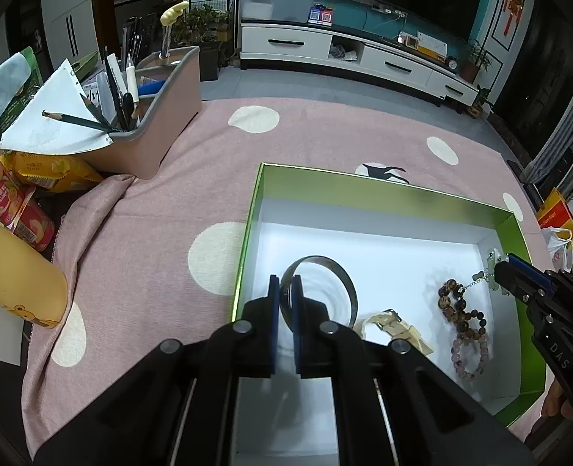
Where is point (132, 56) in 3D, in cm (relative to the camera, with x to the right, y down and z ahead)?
(-19.8, -22.3, 18.3)

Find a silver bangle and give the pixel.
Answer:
(344,281)

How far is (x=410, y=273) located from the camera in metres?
0.20

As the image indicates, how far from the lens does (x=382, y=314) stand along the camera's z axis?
0.16m

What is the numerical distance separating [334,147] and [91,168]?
30.7 cm

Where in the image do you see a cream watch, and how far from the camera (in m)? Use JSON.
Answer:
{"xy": [394, 329], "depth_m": 0.159}

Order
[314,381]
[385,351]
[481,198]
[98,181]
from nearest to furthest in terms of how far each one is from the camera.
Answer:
1. [385,351]
2. [314,381]
3. [98,181]
4. [481,198]

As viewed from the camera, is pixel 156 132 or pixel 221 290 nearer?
pixel 221 290

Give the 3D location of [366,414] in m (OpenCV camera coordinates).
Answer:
(0.020, 0.045, 0.042)

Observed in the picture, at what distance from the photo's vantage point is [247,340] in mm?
76

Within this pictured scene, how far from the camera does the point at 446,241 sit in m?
0.22

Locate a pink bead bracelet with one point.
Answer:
[473,353]

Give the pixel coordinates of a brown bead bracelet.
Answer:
(456, 304)

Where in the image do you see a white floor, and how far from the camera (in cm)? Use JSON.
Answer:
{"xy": [379, 255], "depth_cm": 20.5}

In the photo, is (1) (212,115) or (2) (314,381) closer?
(2) (314,381)

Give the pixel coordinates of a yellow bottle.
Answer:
(14, 274)

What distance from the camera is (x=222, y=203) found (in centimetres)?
21.9

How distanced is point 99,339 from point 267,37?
1.67 m

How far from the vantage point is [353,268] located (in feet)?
0.64

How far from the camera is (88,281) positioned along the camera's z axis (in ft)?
0.52

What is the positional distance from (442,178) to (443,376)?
322 mm

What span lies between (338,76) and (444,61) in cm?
106.9

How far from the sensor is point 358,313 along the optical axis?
0.578ft
